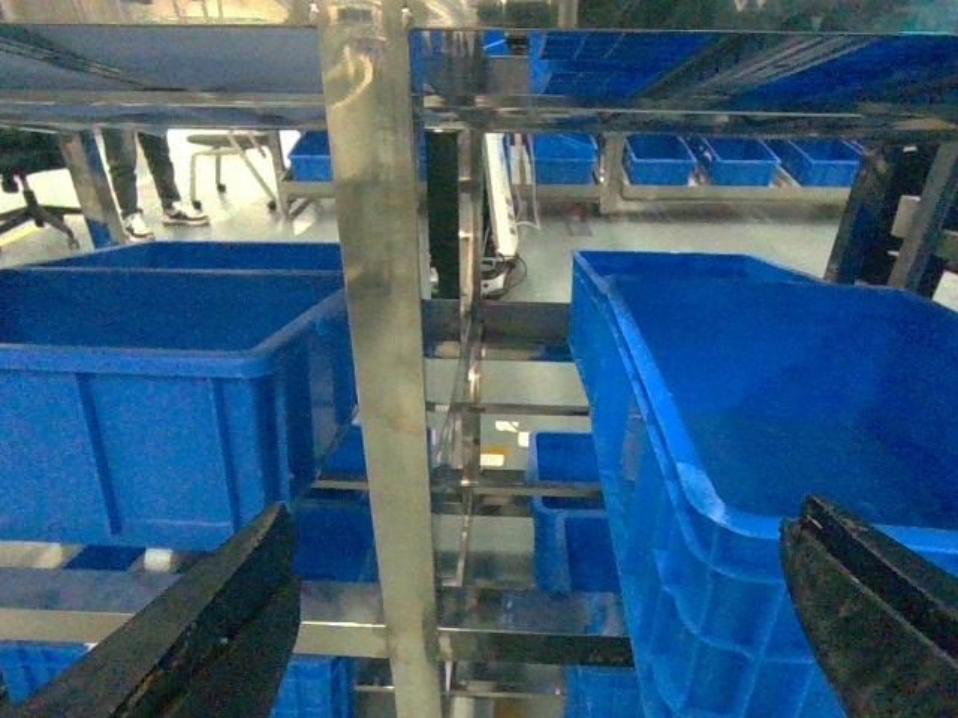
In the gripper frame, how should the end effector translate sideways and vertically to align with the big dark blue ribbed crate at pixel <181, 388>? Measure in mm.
Left: 234 mm, down: 164 mm.
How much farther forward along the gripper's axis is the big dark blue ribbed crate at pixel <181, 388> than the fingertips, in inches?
12 in.
